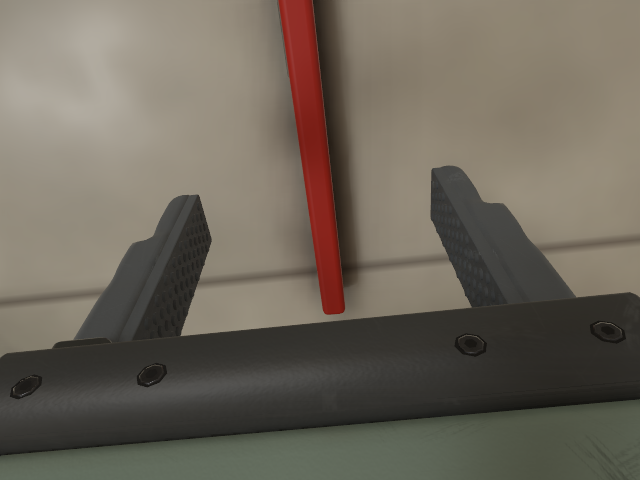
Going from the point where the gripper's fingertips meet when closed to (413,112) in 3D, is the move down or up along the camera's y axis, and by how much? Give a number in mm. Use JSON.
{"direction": "up", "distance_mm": 44}

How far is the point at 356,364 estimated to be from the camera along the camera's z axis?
69mm

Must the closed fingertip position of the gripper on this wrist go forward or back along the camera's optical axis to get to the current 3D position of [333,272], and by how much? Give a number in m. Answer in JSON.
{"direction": "forward", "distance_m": 0.059}

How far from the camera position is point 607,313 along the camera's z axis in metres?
0.072

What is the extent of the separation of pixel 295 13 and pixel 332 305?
0.136 meters

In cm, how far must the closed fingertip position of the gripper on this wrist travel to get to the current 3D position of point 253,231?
7.9

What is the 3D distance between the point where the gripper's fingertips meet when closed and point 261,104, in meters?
0.064

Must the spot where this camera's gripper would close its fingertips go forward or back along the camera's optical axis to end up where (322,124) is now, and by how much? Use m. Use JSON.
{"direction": "forward", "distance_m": 0.019}

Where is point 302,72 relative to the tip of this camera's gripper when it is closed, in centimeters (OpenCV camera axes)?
(-0.6, -5.1, 0.8)

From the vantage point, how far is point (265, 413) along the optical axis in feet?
0.210

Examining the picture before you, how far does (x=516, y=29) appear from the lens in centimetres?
18.4

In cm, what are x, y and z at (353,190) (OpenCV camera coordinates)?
(1.6, -2.4, 22.3)

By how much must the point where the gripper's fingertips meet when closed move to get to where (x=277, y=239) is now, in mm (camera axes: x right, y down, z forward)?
(-21, 12, 74)

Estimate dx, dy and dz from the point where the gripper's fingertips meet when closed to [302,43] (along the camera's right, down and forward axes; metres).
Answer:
(-0.005, -0.059, 0.002)

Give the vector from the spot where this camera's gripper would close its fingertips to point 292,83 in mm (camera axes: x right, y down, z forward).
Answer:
(-9, -48, 11)

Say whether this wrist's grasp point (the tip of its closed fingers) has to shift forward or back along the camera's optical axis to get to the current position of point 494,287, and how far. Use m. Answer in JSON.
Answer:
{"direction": "back", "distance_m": 0.060}

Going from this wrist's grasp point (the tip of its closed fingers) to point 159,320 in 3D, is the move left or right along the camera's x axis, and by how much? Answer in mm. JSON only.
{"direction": "left", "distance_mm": 39}

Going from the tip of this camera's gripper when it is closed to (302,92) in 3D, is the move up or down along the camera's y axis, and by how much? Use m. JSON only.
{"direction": "up", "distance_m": 0.044}
